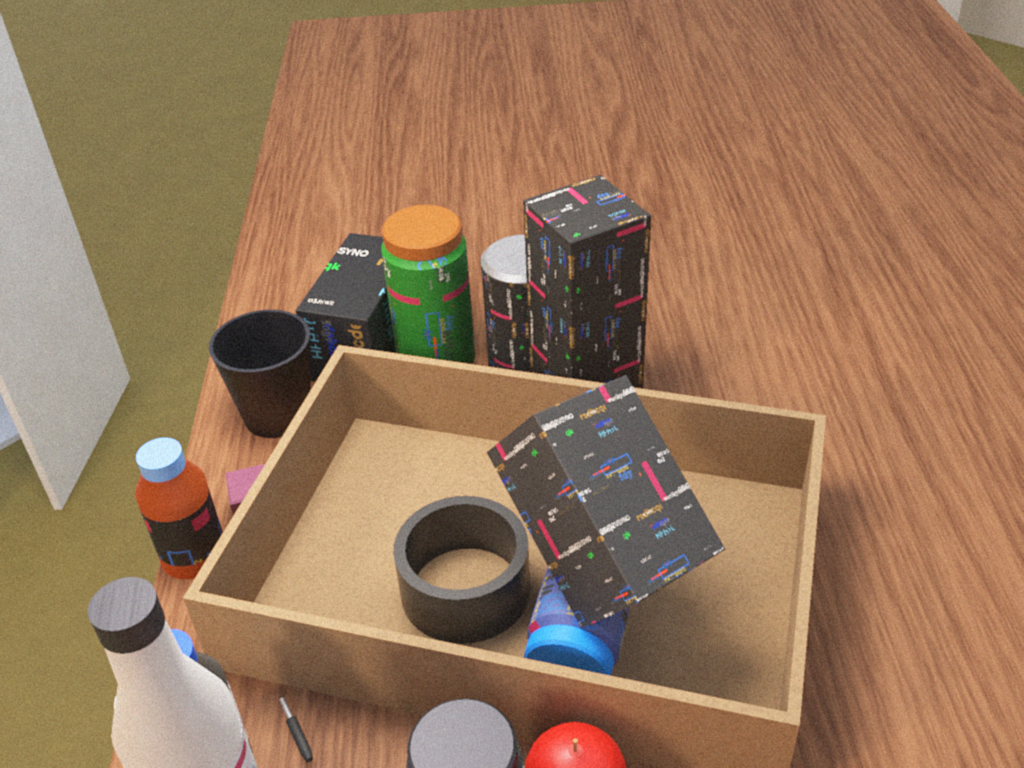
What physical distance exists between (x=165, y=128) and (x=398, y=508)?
2.469 meters

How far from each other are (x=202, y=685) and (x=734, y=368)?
0.563 meters

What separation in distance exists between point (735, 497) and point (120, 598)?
48.5 centimetres

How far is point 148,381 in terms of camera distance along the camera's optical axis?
2.188 m

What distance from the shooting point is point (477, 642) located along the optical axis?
74.3 cm

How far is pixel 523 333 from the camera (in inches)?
35.14

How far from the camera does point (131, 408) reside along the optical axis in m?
2.128

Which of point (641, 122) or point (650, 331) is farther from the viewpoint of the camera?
point (641, 122)

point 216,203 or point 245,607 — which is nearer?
point 245,607

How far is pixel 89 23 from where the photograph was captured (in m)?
3.596

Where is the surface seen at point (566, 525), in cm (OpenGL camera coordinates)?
(3.3, -8.4, -65.4)

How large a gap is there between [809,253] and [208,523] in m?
0.633

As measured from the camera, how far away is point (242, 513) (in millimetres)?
744

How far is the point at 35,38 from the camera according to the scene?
11.552 feet

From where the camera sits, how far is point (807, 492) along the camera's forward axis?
74.9 centimetres

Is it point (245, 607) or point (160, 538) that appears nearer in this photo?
point (245, 607)

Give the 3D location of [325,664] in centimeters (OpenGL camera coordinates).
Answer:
(-11.9, -17.8, -69.7)
